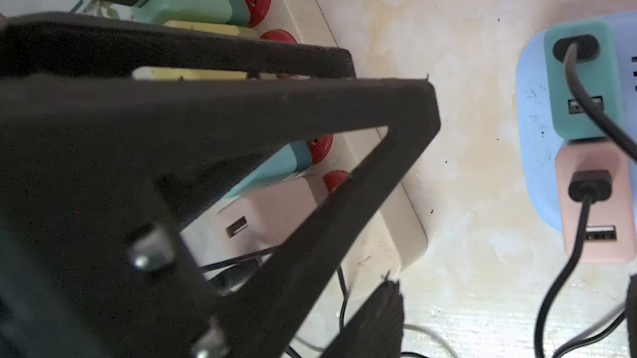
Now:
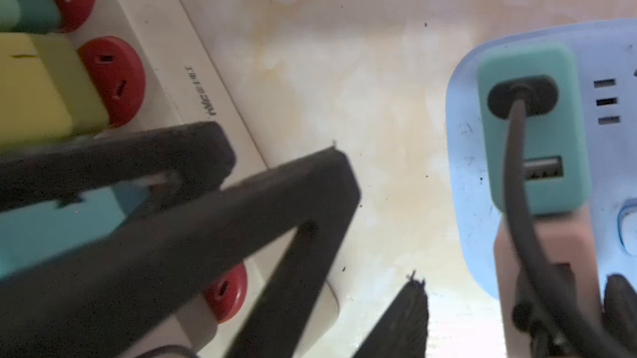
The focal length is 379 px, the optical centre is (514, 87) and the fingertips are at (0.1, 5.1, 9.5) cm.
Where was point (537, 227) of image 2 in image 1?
[584, 148]
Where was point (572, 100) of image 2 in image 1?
[609, 57]
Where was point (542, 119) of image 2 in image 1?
[588, 65]
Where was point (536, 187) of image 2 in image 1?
[583, 118]
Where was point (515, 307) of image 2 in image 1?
[570, 185]
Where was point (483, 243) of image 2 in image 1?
[543, 181]
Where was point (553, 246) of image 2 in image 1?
[595, 158]
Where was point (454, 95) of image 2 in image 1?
[521, 71]
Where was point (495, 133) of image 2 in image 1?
[556, 71]
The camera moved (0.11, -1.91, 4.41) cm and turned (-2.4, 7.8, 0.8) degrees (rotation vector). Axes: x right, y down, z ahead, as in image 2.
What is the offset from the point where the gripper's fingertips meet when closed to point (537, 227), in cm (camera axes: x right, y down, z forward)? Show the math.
Same point in image 1: (584, 148)
Lens distortion: small
Without the rotation = (584, 148) rotated by (2.4, -7.8, -0.8) degrees = (532, 130)
Shift in y = 130 − 227 = -97 px
Pixels from centre = 130 − 87 = 43 px
Depth = (focal length × move down − pixels from centre × move ahead) / shift = (379 × (-1.91) − 43 × 4.41) / (-97) = (-723.89 − 189.63) / (-97) = -913.52 / (-97) = 9.4 cm
Right of the camera ≈ 0.6 cm
Down from the camera ≈ 3.3 cm
From the fingertips = (right, down, depth) − fingertips = (0.6, 3.3, 9.4) − (0.1, 5.1, 9.5) = (0.5, -1.8, -0.1) cm
Would the fingertips close on that exact spot? maybe
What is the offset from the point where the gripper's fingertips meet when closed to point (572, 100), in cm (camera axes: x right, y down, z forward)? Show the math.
Same point in image 1: (609, 57)
Lens distortion: small
Without the rotation = (609, 57) rotated by (2.4, -7.8, -0.8) degrees = (555, 41)
Shift in y = 41 − 100 = -59 px
Pixels from centre = 41 − 87 = -46 px
Depth = (focal length × move down − pixels from centre × move ahead) / shift = (379 × (-1.91) − (-46) × 4.41) / (-59) = (-723.89 − (-202.86)) / (-59) = -521.03 / (-59) = 8.8 cm
Right of the camera = (x − centre x) × depth / focal length = (572 − 514) × 8.8 / 379 = 1.3 cm
Down from the camera = (y − centre y) × depth / focal length = (100 − 87) × 8.8 / 379 = 0.3 cm
From the fingertips = (right, down, depth) − fingertips = (1.3, 0.3, 8.8) − (0.1, 5.1, 9.5) = (1.2, -4.8, -0.7) cm
Would the fingertips close on that exact spot? no
